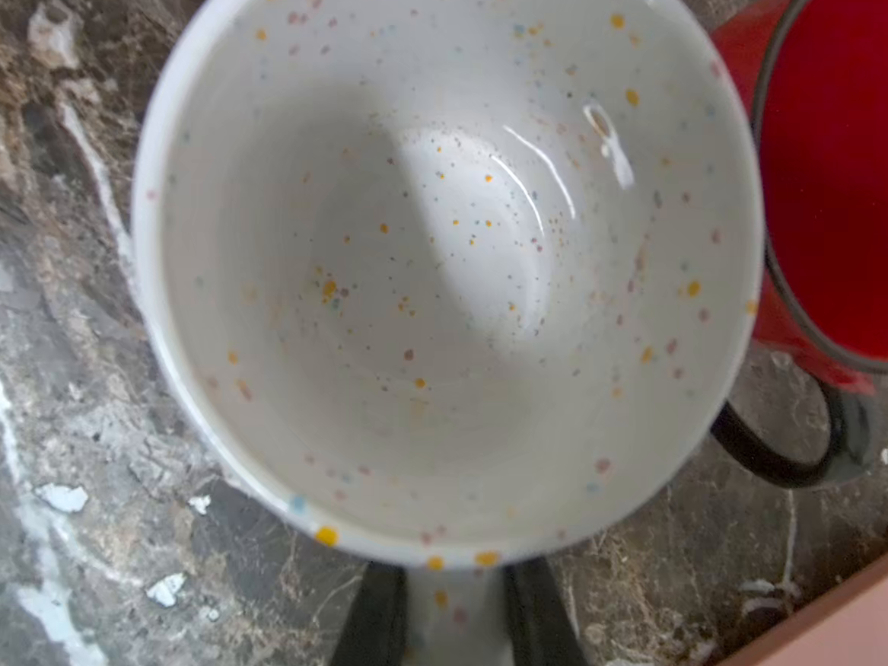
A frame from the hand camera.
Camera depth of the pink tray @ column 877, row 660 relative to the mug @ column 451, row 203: farther.
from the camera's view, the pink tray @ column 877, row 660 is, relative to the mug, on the right.
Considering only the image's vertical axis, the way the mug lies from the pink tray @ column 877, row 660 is up.
